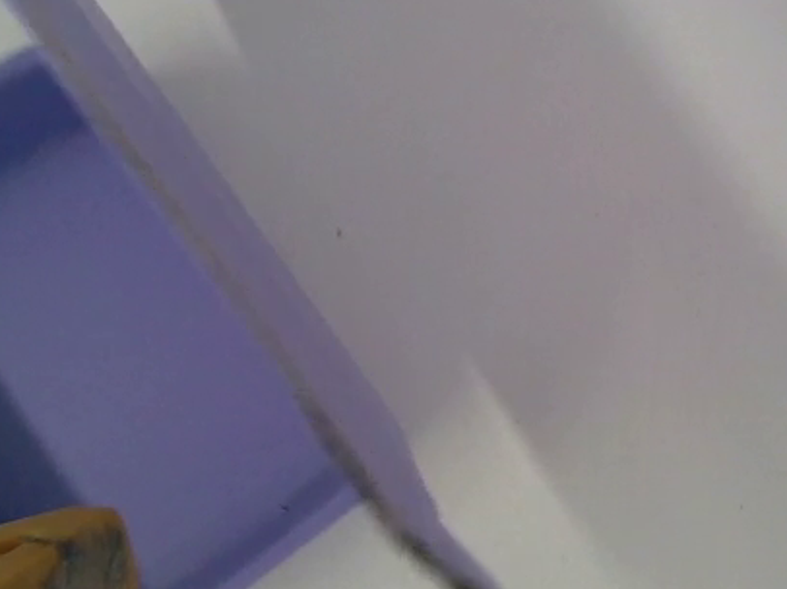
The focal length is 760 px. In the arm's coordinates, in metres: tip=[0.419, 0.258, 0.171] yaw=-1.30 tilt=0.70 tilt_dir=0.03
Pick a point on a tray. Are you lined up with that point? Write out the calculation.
Tray: pixel (59, 355)
Spot straight below the gripper: (410, 480)
Offset right in the image ~ -0.107 m
Offset up in the image ~ 0.038 m
Image right, in the arm's axes = (cos(yaw), sin(yaw)) = (cos(-1.30), sin(-1.30)) = (0.267, -0.964)
Image up, in the arm's axes = (-sin(yaw), cos(yaw)) = (0.964, 0.267)
Move = offset right * image right + offset up * image up = -0.107 * (0.267, -0.964) + 0.038 * (0.964, 0.267) = (0.008, 0.113) m
New position = tip + move = (0.419, 0.258) + (0.008, 0.113) = (0.427, 0.371) m
Distance to move = sqrt(0.008**2 + 0.113**2) = 0.113 m
Lined up (within 0.02 m)? 0.113 >= 0.02, so no
